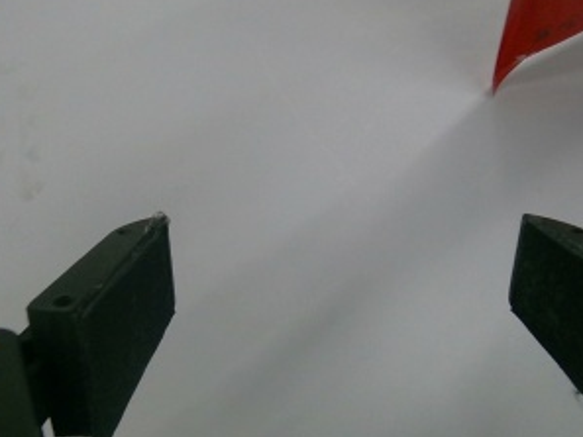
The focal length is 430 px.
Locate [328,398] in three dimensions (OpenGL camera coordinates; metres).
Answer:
(0.014, -0.069, -0.164)

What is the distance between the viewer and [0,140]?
22.7cm

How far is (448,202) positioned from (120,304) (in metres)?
0.166

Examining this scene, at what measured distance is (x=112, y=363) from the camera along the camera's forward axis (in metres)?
0.074

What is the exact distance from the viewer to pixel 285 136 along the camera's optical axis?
0.733ft

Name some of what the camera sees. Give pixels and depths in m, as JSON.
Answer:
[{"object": "red packet", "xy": [570, 18], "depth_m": 0.212}]

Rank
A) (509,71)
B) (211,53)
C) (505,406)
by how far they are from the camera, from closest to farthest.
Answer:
(505,406)
(509,71)
(211,53)

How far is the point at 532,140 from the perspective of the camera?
0.712 feet

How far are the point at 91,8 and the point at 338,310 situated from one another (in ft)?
0.816

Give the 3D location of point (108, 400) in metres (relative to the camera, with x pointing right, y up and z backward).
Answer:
(-0.031, -0.031, -0.073)

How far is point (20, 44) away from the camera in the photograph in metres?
0.261

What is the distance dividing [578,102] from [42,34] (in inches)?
12.51

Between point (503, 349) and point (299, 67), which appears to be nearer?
point (503, 349)

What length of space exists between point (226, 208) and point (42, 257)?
0.284 ft

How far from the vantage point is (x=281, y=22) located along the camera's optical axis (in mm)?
263

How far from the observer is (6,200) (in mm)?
209

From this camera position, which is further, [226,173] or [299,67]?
[299,67]

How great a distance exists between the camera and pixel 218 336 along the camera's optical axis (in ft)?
0.580
